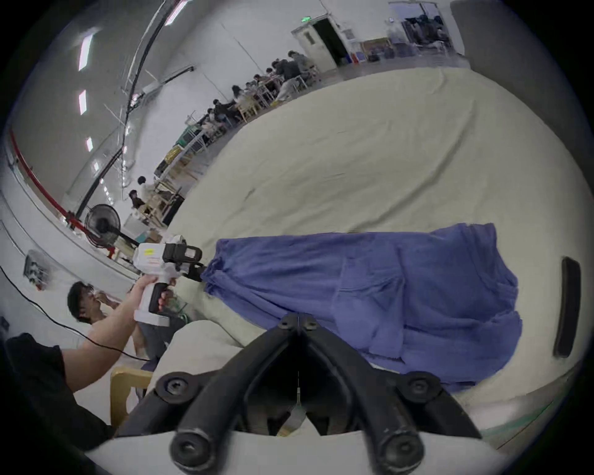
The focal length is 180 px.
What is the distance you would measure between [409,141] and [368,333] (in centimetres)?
40.9

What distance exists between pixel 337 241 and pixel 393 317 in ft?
0.468

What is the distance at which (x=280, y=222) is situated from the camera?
0.396 meters

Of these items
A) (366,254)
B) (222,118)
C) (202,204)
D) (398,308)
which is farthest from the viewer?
(222,118)

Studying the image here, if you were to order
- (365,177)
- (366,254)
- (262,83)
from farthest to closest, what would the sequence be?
(262,83), (365,177), (366,254)

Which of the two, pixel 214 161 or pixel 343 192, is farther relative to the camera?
pixel 214 161

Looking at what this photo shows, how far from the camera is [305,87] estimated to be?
3.729 metres

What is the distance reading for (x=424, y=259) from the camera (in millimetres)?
192

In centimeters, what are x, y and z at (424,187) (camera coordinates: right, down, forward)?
(22.5, -8.8, 25.0)

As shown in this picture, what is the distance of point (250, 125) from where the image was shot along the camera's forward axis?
1.334m

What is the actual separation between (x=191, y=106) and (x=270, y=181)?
35.724 feet

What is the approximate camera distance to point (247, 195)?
1.822 ft

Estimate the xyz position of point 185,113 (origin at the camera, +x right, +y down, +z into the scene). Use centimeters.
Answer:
(-644.5, -718.0, 710.8)

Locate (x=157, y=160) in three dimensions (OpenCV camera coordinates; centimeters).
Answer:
(-847.0, -471.7, 778.1)

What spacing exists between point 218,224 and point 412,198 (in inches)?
22.00

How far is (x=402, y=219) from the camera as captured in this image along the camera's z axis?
0.819 feet

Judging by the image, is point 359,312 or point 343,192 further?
point 343,192

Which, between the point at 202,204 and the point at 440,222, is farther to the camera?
the point at 202,204

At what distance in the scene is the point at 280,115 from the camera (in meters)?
1.003

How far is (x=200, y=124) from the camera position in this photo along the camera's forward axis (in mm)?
5721

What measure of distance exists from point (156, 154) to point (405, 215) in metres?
12.299

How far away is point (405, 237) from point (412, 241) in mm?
11

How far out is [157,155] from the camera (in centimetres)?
762.1
